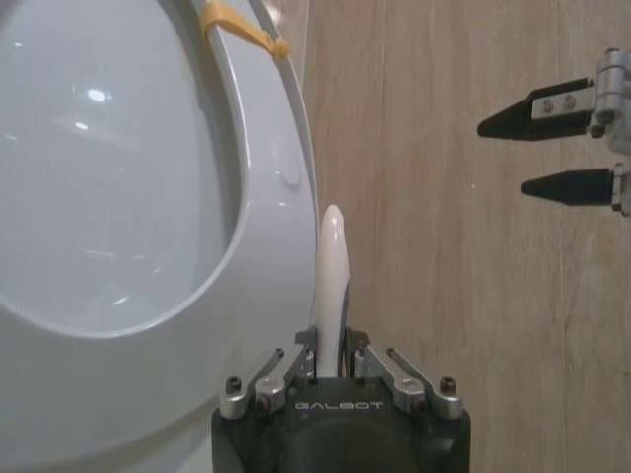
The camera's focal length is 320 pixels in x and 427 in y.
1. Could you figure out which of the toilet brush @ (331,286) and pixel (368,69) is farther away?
Pixel (368,69).
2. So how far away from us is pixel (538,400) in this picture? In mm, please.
Around 445 mm.
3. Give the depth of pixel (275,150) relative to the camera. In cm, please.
Around 32.3 cm.
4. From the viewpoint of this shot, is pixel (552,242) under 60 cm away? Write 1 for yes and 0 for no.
1
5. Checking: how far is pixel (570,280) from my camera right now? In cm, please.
Around 43.9 cm.
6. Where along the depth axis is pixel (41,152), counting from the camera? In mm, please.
Around 244 mm.
